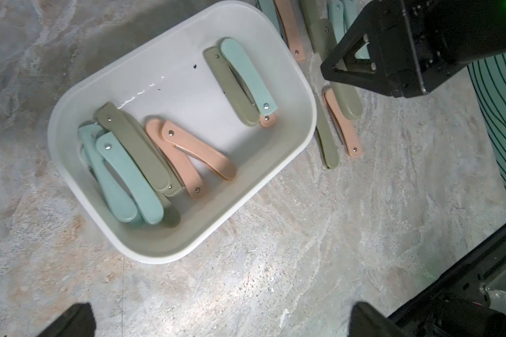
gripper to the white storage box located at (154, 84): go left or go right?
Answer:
left
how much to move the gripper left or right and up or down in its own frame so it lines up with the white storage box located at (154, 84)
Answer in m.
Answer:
left: 0.071; up: 0.032
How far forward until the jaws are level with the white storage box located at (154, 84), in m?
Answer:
0.237
